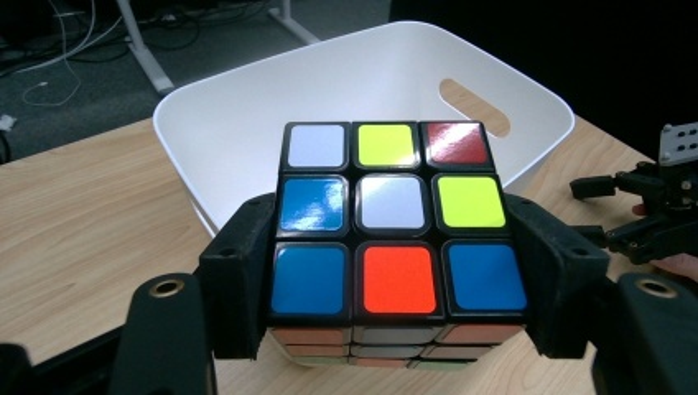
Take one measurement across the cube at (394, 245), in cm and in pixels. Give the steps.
True size ~ 4.9 cm
Endpoints: (270, 245), (511, 245)
Size in pixels = 511 - 270 = 241 px
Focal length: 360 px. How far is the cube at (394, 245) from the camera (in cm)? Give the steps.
Distance = focal length * true size / size in pixels = 360 * 4.9 / 241 = 7.3 cm
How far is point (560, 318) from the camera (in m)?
0.060
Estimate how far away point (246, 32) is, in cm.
186.0
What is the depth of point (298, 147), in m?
0.087
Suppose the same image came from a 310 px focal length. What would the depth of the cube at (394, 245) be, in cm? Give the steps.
Distance = focal length * true size / size in pixels = 310 * 4.9 / 241 = 6.3 cm
